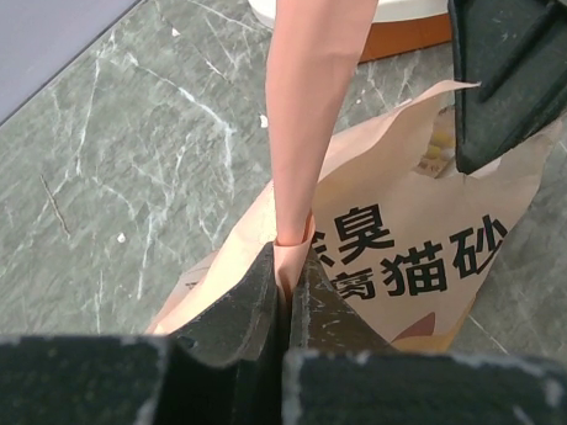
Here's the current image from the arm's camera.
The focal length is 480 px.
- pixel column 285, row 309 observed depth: 4 in
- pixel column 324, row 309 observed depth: 4 in
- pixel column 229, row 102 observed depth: 19 in
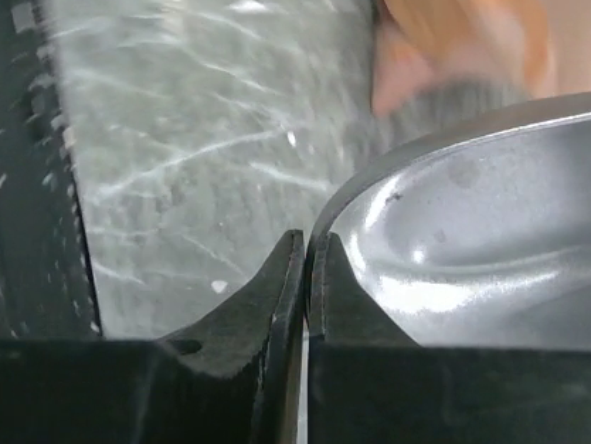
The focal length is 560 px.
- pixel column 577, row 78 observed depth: 9 in
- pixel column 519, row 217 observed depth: 6 in
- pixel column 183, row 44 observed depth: 13 in
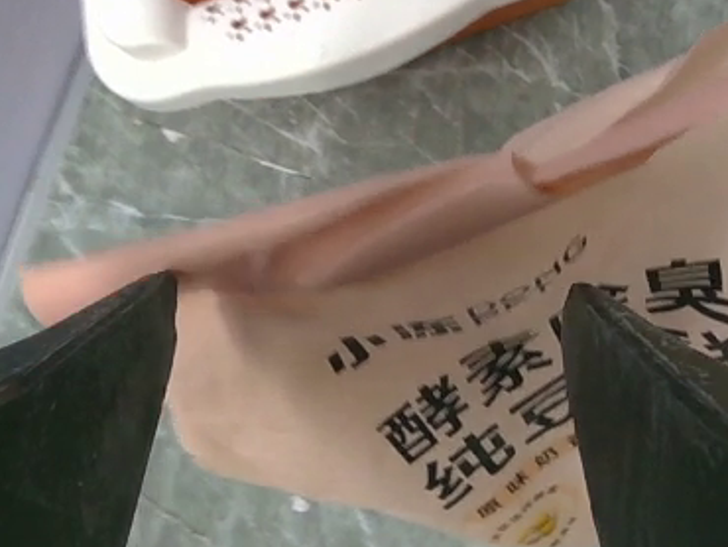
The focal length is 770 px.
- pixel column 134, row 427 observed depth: 5 in
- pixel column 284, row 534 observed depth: 18 in
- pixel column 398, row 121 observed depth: 18 in
